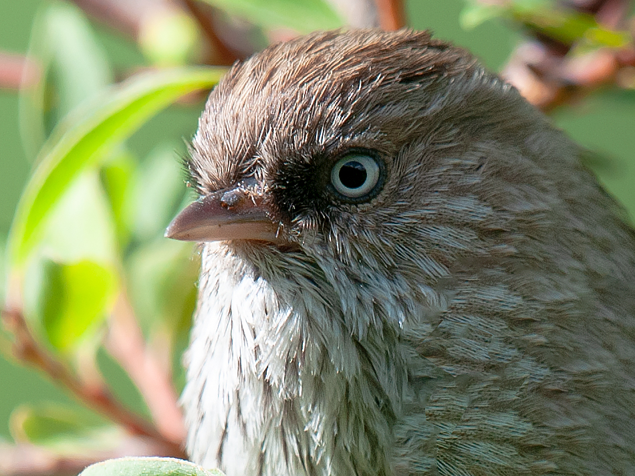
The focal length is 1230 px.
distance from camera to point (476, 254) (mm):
101
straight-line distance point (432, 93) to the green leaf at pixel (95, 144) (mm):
29
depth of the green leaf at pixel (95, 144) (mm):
106
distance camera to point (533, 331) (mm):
100
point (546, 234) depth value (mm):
104
